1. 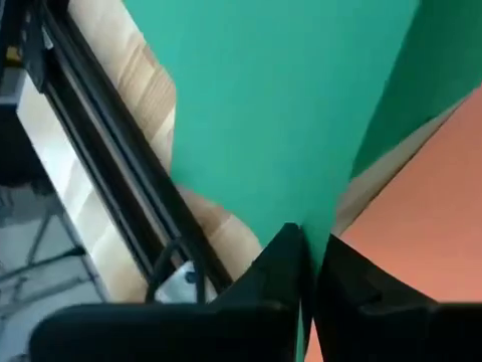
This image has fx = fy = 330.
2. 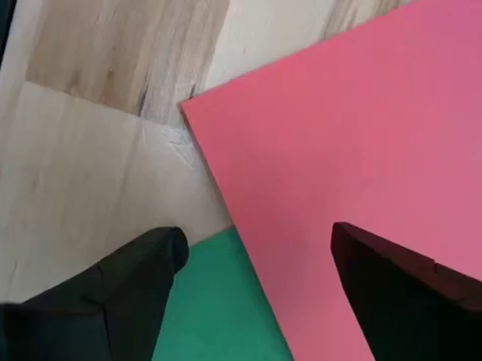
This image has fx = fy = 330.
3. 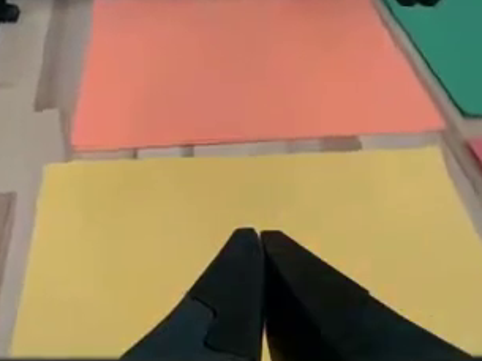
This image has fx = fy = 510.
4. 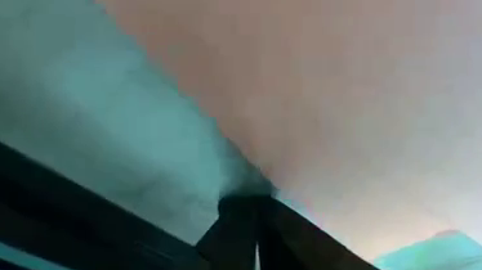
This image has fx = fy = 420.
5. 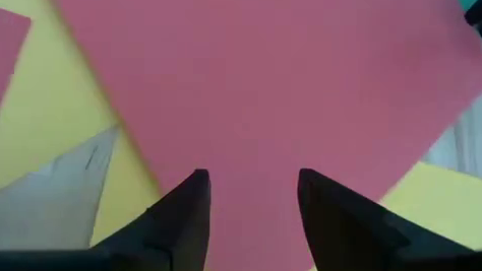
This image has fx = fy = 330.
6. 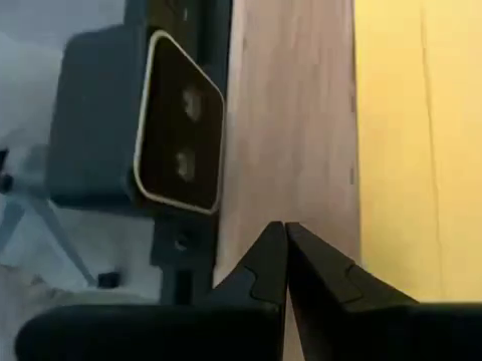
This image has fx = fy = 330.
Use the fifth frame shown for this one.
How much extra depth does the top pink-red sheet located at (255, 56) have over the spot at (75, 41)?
Around 3.8 cm.
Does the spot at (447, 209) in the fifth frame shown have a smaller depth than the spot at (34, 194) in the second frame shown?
No.
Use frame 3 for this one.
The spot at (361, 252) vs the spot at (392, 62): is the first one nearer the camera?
Yes.
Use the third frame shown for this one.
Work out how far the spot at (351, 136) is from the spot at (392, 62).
Around 11.8 cm.
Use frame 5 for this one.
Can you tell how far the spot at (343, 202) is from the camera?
Around 8.0 cm.
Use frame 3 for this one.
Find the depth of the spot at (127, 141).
Around 40.5 cm.
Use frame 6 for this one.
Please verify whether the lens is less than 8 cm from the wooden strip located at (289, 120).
No.
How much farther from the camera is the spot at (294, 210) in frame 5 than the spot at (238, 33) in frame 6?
4.6 cm.
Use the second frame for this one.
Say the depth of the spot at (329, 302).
Around 12.4 cm.
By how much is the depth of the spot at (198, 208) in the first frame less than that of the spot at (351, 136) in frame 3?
15.2 cm.
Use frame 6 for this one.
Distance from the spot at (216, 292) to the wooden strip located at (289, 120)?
Around 7.1 cm.
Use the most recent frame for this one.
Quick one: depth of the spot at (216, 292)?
Around 6.1 cm.
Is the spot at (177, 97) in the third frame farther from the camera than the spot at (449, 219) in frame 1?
Yes.
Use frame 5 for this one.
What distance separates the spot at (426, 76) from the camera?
Around 24.5 cm.
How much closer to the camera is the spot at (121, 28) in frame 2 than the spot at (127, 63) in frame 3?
38.6 cm.
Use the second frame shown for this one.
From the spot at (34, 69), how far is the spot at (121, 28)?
Around 2.5 cm.
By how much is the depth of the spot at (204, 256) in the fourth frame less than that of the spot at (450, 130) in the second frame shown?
6.4 cm.
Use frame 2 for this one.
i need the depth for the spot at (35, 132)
Around 8.4 cm.
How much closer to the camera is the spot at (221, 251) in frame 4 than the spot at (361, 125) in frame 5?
12.8 cm.
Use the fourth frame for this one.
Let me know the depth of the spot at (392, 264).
Around 14.3 cm.
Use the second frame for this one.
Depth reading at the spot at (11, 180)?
Around 8.3 cm.
